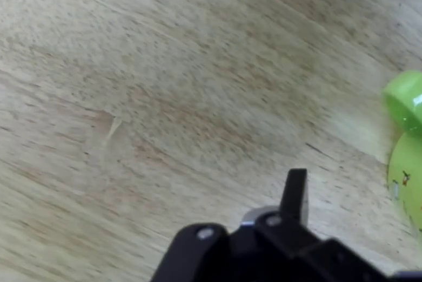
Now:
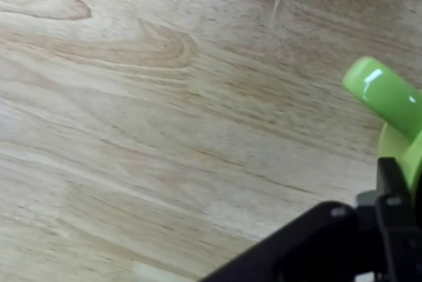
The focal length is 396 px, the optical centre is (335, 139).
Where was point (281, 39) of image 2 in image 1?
[113, 177]
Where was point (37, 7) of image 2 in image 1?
out of view
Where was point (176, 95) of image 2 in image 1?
out of view
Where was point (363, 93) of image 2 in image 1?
moved
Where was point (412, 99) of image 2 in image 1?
moved
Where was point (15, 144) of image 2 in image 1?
out of view
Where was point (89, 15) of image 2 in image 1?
out of view
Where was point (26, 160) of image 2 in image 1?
out of view
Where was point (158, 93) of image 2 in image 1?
out of view
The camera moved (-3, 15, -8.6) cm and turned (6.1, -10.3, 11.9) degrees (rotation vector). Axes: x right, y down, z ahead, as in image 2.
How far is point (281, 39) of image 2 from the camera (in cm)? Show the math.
In image 1: (113, 177)
Lens distortion: small
Corrected for the turn = (113, 177) rotated by (-6.1, 10.3, -11.9) degrees = (211, 251)
Disparity in y = 251 − 39 = 212 px
Pixels from centre = 251 − 139 = 112 px
Depth = (focal length × move down − pixels from centre × move ahead) / disparity = (396 × 15 − 112 × (-8.6)) / 212 = (5940 − (-963.2)) / 212 = 6903.2 / 212 = 32.6 cm
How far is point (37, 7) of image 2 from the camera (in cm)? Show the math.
In image 1: out of view, so can't triangulate
Depth by eye ≈ 33.4 cm
